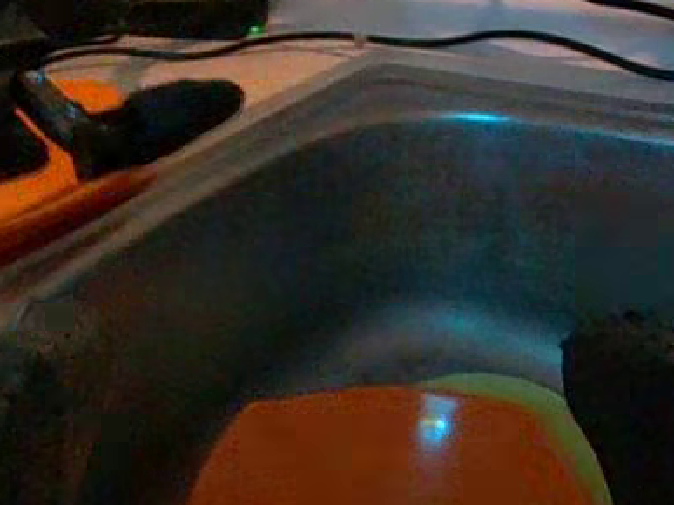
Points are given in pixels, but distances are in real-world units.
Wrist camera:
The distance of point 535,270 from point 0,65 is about 33 centimeters.
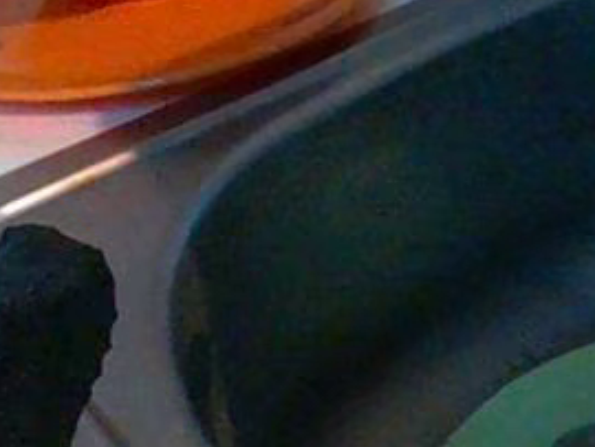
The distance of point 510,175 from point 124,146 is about 18 centimeters.
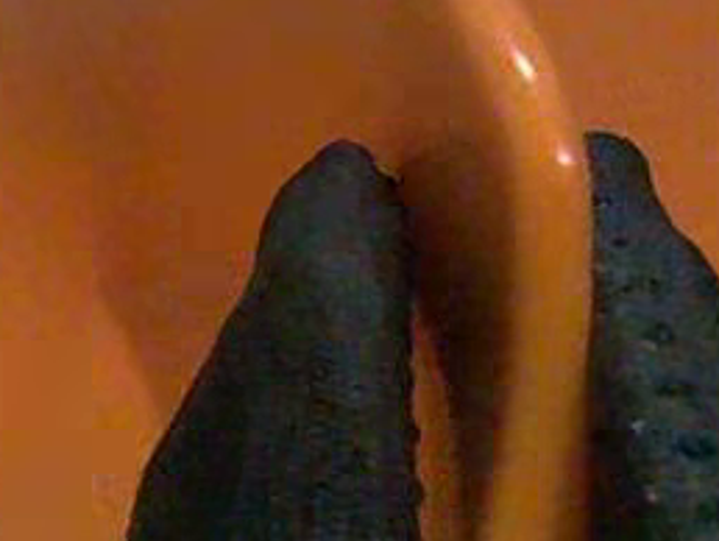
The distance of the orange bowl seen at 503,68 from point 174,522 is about 4 centimeters.
